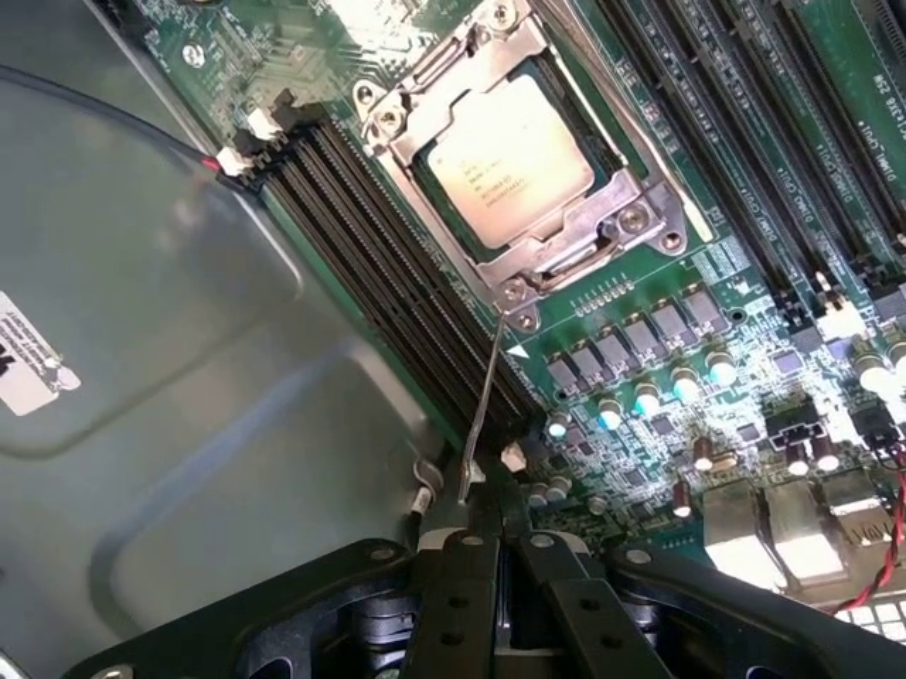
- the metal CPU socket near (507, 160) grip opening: 4.3 cm
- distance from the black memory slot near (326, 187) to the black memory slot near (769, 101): 14.3 cm
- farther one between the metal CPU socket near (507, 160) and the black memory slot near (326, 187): The black memory slot
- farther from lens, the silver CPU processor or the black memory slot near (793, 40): The silver CPU processor
